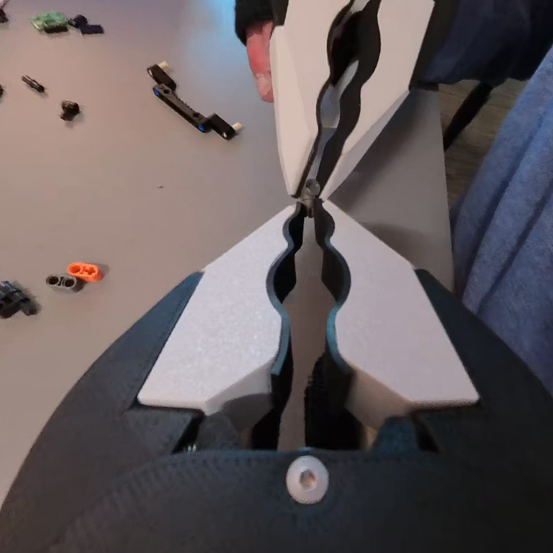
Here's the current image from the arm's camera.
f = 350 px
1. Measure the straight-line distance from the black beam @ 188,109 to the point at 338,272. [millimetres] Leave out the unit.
213
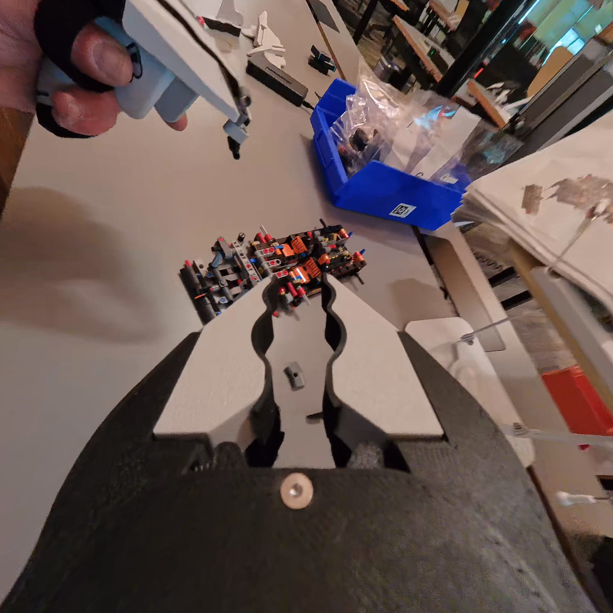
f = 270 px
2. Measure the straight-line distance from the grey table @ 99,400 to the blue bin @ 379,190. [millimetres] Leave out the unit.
449
